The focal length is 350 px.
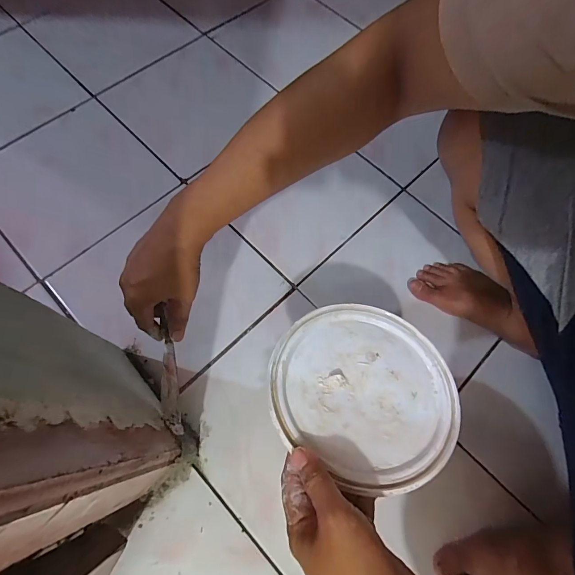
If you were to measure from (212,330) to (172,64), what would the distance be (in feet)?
2.073

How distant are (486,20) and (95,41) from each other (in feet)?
3.289

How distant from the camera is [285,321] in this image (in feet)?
1.922

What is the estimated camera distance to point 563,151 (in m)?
0.252

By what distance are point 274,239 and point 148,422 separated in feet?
1.552

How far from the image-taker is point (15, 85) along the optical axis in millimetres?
793

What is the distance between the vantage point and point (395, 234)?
2.169 feet

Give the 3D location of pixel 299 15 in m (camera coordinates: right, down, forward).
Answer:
(0.032, -0.707, 0.912)

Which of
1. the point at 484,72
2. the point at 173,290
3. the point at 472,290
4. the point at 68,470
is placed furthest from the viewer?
the point at 472,290

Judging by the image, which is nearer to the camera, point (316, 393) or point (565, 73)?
point (565, 73)

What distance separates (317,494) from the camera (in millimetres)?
249

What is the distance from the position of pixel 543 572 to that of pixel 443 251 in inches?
18.76

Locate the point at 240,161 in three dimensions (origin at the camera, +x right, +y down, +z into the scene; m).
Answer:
(-0.041, -0.109, 0.305)

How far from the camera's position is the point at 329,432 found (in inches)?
12.30

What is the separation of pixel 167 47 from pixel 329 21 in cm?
42.9

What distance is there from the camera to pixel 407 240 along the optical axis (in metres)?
0.659

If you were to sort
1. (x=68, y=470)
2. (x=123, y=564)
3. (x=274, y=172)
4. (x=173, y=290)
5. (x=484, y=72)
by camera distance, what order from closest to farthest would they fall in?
1. (x=68, y=470)
2. (x=484, y=72)
3. (x=274, y=172)
4. (x=173, y=290)
5. (x=123, y=564)

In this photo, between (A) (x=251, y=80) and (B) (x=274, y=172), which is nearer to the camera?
(B) (x=274, y=172)

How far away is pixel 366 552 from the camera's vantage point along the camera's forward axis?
21.9 cm

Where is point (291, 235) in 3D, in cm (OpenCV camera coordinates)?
(0.9, -11.6, 77.3)

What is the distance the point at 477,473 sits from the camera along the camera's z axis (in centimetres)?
51.9

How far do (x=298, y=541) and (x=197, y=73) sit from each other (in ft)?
2.895

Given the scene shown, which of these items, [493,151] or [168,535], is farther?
[168,535]
